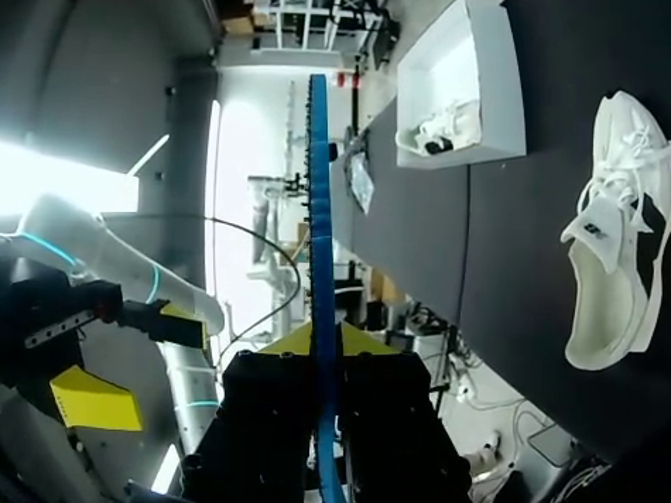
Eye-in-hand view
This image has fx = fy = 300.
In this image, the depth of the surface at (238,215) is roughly 177.8 in.
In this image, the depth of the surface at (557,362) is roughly 12.9 in.
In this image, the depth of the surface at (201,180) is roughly 171.2 in.
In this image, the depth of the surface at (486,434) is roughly 56.1 in.
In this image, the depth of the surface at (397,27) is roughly 106.0 in.
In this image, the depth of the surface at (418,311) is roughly 90.2 in.
